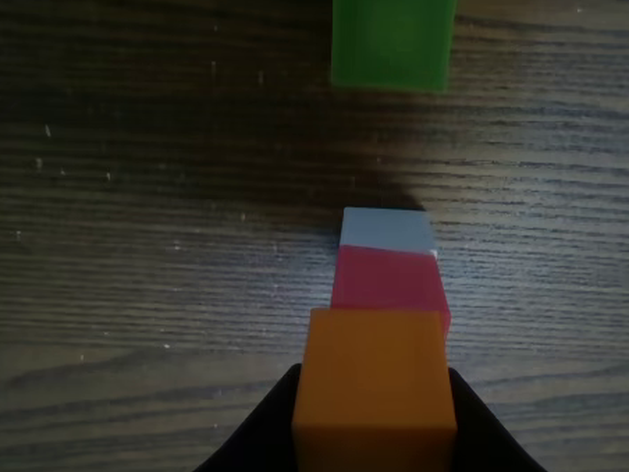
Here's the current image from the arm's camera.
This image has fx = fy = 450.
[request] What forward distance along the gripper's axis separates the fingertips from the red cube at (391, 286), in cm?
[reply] Around 1.9 centimeters
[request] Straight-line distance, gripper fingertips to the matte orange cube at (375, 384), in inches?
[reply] Around 0.8 inches
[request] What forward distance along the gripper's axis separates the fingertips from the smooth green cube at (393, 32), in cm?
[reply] Around 3.2 centimeters
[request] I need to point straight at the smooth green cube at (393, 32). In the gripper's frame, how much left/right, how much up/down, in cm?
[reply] 0.3 centimeters to the right / 6.9 centimeters up
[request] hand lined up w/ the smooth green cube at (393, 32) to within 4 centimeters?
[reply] No
